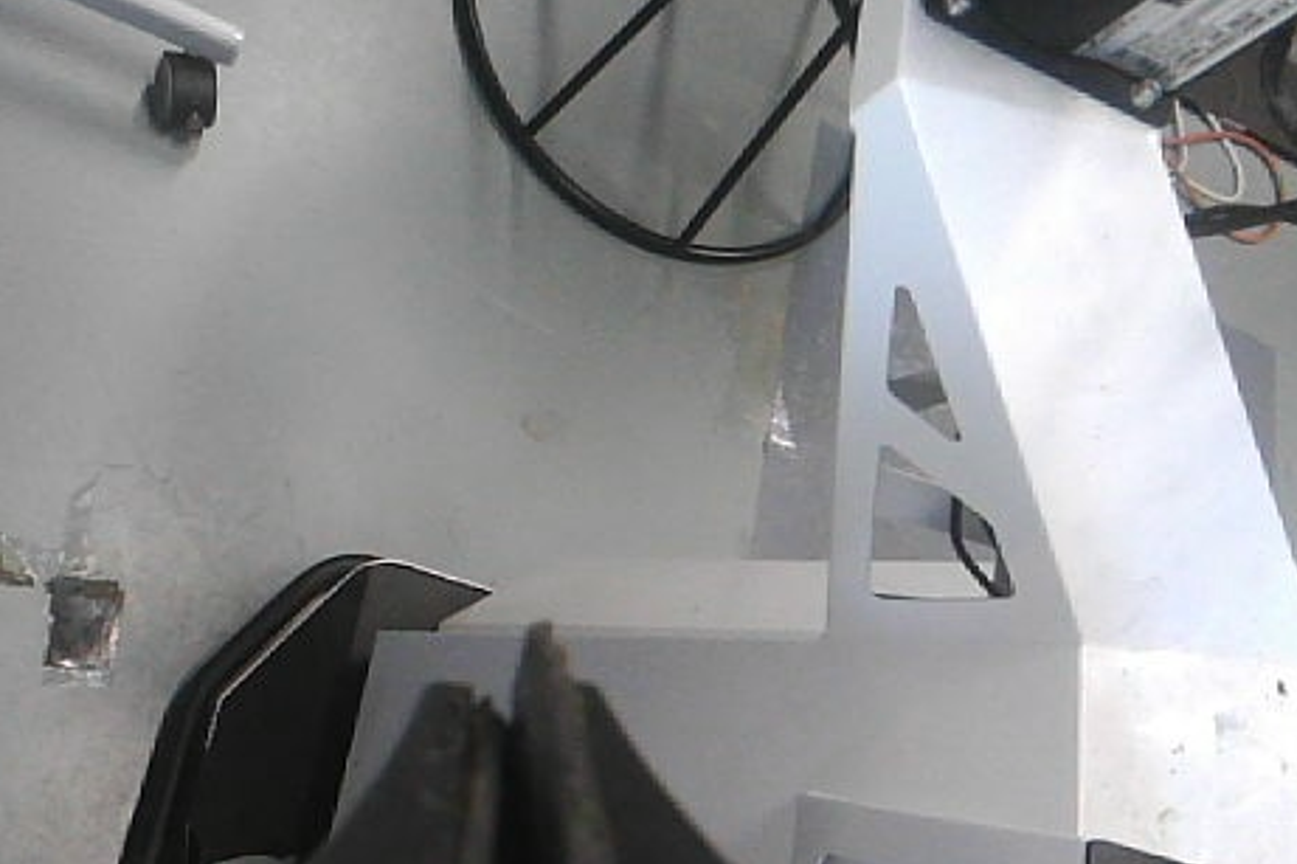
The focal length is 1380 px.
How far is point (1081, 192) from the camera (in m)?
0.440
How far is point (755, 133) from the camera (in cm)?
139.0
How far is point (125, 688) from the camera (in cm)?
99.3
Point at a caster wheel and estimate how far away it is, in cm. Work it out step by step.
Location: (181, 97)
Opposite edges: (180, 54), (180, 136)
Span in the image = 136 − 54 = 82 px
Real span ≈ 6.4 cm
Depth = focal length × real span / span in the image = 1380 × 6.4 / 82 = 107.7 cm
